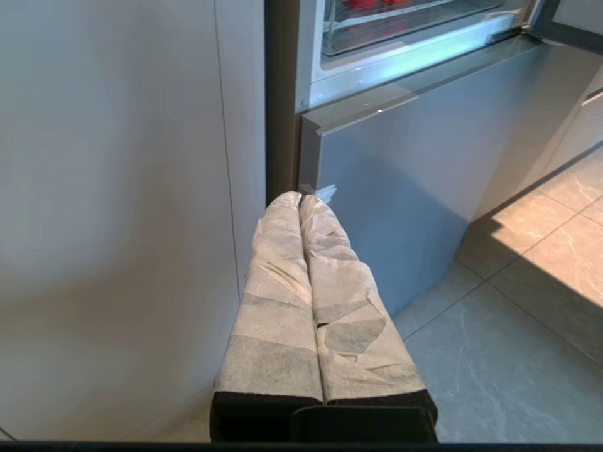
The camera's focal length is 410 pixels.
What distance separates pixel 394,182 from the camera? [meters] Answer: 0.779 m or so.
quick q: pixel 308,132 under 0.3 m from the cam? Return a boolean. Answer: false
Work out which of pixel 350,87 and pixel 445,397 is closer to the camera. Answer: Pixel 350,87 sits closer.
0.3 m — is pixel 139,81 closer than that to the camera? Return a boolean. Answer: false
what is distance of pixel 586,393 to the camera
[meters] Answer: Close to 1.203 m.
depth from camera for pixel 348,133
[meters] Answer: Close to 0.602 m.
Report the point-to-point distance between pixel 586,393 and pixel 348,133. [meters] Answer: Somewhere around 1.110 m.
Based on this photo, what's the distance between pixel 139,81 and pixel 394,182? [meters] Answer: They're about 0.493 m apart.
